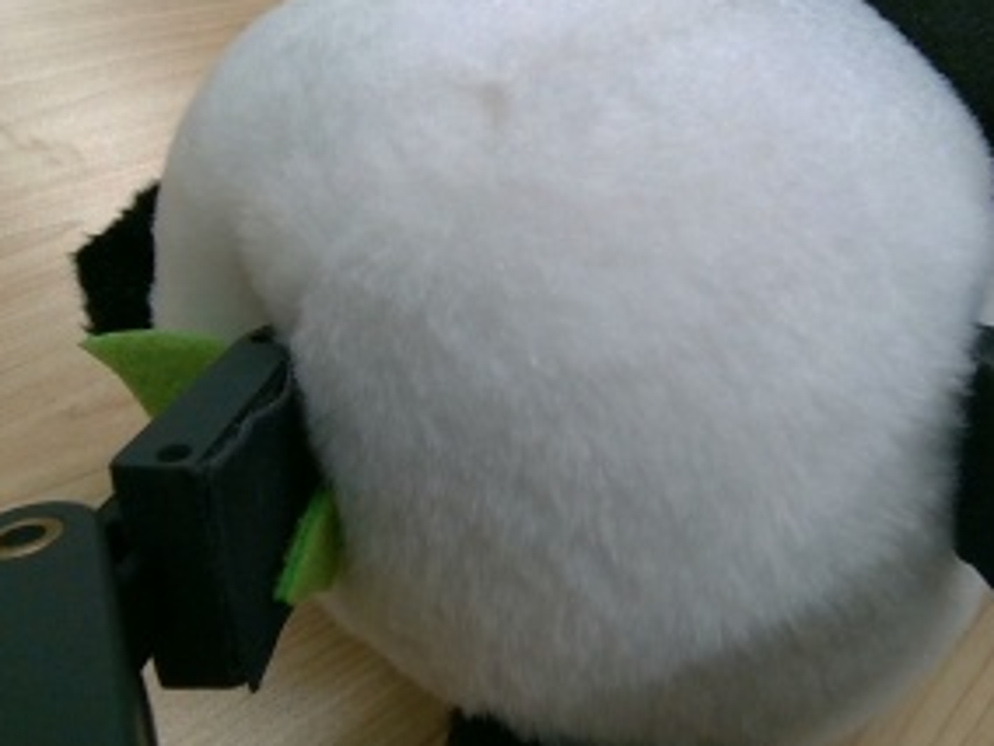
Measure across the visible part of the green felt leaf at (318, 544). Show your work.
Real span ~ 1.0 cm
Edges: (300, 599), (332, 503)
Span in the image = sqrt((332 - 300)**2 + (599 - 503)**2) = 101 px
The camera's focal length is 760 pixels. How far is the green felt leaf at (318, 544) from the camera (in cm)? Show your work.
Depth = focal length * real span / span in the image = 760 * 1.0 / 101 = 7.5 cm
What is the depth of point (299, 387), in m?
0.081
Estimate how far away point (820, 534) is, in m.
0.074
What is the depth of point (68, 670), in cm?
5.0
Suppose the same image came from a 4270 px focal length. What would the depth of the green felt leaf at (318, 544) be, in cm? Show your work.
Depth = focal length * real span / span in the image = 4270 * 1.0 / 101 = 42.3 cm
